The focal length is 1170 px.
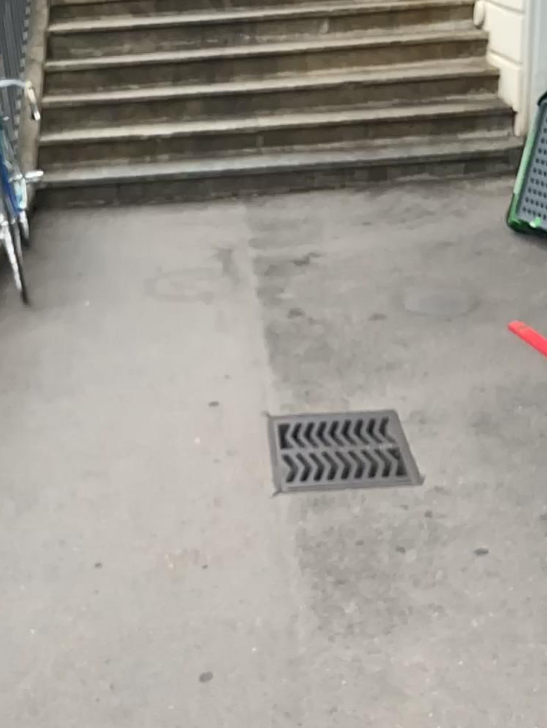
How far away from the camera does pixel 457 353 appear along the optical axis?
14.4ft

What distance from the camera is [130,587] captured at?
2.88 m

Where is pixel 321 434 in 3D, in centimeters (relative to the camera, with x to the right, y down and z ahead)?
(15, 23, 372)

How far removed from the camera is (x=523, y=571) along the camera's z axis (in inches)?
114

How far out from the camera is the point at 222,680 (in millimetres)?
2506

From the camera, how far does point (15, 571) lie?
2.97m

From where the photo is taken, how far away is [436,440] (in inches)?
145

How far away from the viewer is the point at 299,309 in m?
4.90

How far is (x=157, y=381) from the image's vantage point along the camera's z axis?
4.24 meters

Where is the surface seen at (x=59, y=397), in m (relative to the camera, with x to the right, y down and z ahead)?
(-0.76, 0.12, 4.12)

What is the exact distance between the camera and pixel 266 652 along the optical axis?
260 centimetres
